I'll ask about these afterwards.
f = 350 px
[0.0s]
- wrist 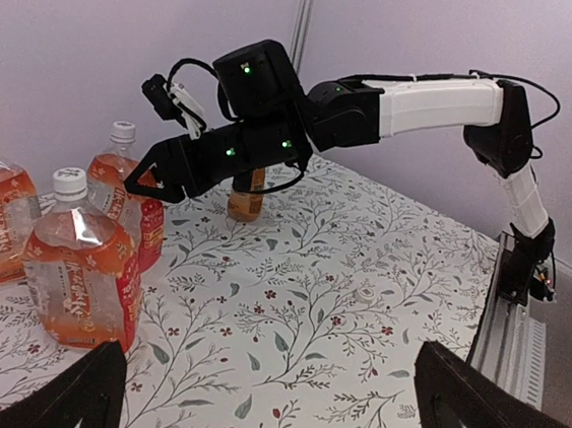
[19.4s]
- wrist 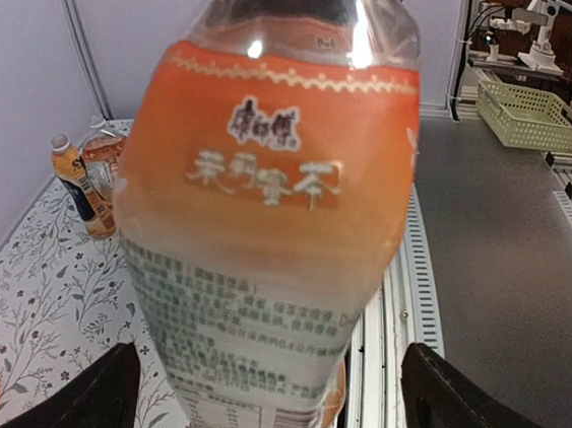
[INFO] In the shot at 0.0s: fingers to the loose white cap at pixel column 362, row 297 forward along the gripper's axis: 29.6cm
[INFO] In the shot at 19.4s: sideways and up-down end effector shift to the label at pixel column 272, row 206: 0.0cm to the right, 6.4cm up
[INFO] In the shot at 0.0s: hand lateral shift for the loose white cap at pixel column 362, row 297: 13.2cm to the right
